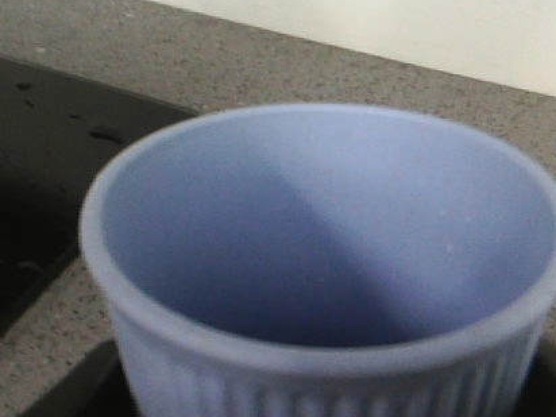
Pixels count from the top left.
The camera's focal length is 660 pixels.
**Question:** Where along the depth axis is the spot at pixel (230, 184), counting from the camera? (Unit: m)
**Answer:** about 0.150 m

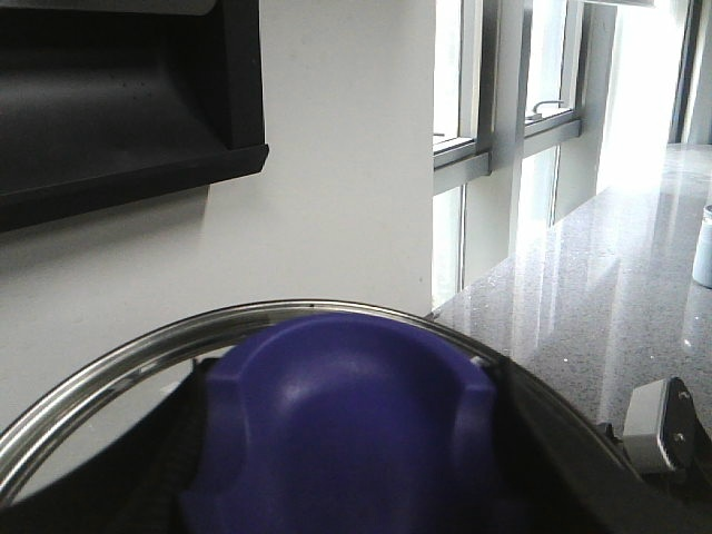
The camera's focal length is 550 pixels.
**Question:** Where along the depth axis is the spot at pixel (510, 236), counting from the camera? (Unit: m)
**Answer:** about 1.655 m

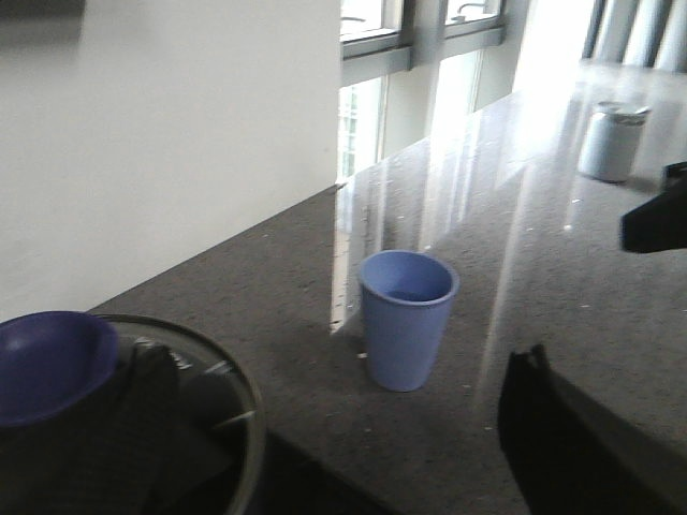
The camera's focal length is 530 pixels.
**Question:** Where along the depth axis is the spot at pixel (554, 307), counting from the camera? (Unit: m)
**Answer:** about 0.589 m

